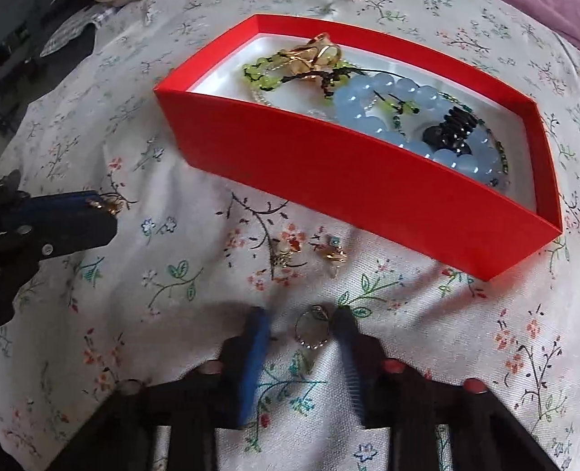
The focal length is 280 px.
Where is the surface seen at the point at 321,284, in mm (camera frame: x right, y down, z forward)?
(14, 22, 122)

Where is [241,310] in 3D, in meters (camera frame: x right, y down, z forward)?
(-0.022, 0.033, 0.120)

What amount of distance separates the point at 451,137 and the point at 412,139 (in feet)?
0.061

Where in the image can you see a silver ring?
(313,329)

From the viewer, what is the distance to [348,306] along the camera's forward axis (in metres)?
0.116

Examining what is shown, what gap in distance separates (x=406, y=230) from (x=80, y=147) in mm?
245

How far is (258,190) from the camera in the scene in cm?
14.2

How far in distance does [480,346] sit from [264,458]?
0.109 m

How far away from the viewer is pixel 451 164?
0.309 ft

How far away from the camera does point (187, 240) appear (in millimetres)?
138

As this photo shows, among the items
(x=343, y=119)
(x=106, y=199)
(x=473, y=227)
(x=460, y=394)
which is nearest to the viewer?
(x=460, y=394)

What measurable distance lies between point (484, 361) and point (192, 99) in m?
0.174

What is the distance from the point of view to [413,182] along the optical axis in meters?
0.089

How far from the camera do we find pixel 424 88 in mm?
110

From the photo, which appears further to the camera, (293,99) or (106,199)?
(106,199)

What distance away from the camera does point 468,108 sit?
4.52 inches

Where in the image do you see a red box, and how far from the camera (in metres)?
[346, 179], 0.105 metres

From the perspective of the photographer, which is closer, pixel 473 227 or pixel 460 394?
pixel 460 394

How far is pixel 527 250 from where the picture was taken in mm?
82
